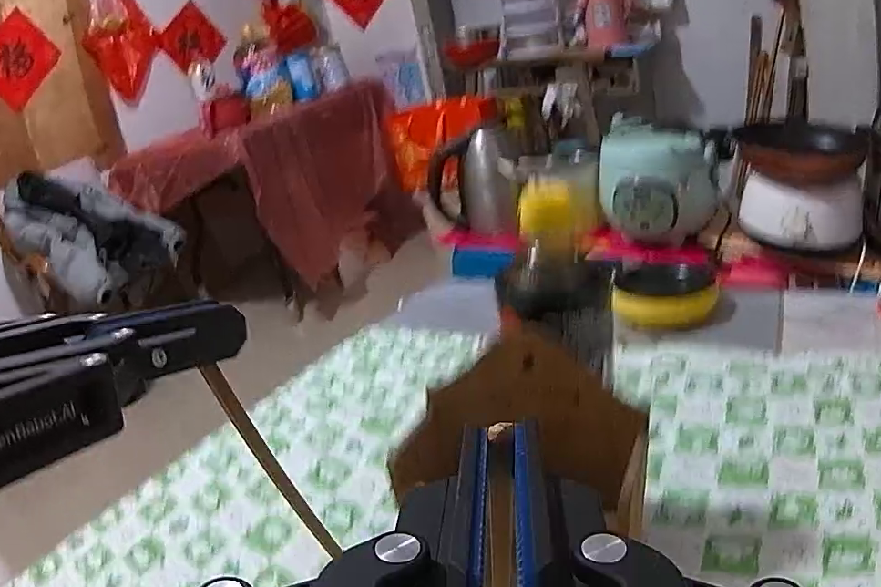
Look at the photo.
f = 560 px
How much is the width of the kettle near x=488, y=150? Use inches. The kettle near x=488, y=150: about 7.0 inches.
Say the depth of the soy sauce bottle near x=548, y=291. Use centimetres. About 32.9 centimetres from the camera.
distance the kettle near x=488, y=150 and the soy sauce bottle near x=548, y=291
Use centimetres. approx 83.2 centimetres
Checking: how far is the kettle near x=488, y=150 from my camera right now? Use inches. I'd say 43.6 inches.
